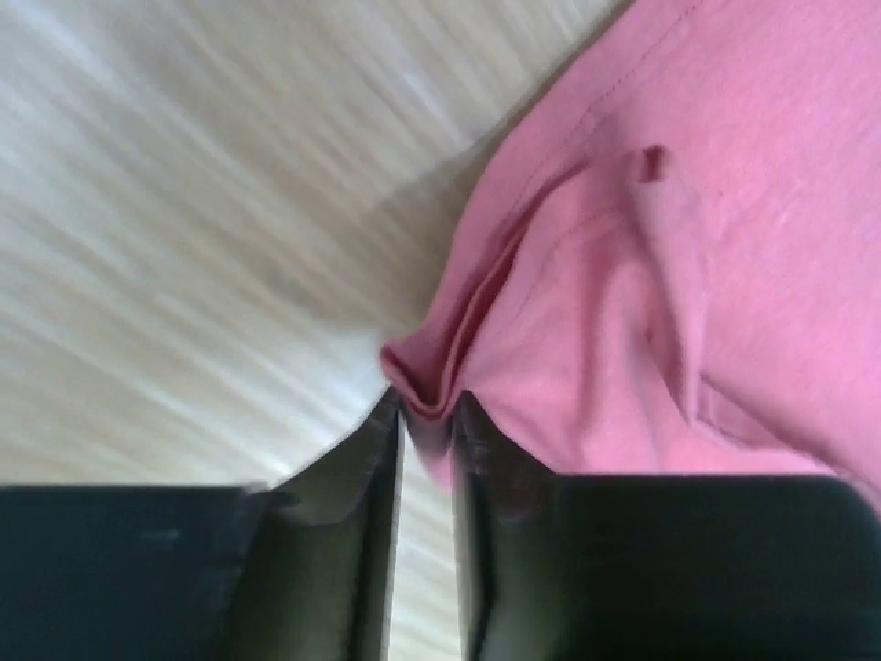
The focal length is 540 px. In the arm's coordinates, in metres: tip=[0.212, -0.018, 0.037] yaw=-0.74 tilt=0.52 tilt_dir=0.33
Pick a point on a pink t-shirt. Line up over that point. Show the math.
Pink t-shirt: pixel (655, 303)
Spot straight below the gripper: (409, 359)
Error right in the picture ≈ 0.084 m
Error up in the picture ≈ 0.013 m
Picture right, in the arm's axes = (cos(yaw), sin(yaw)) = (cos(-0.74), sin(-0.74)) = (0.738, -0.674)
Picture up, in the arm's axes = (-sin(yaw), cos(yaw)) = (0.674, 0.738)
Move = error right × picture right + error up × picture up = 0.084 × (0.738, -0.674) + 0.013 × (0.674, 0.738) = (0.071, -0.047) m
New position = tip + move = (0.212, -0.018) + (0.071, -0.047) = (0.283, -0.065) m
Distance to move = √(0.071² + (-0.047)²) = 0.085 m
Lined up before moving (within 0.02 m)? 0.085 ≥ 0.02, so no
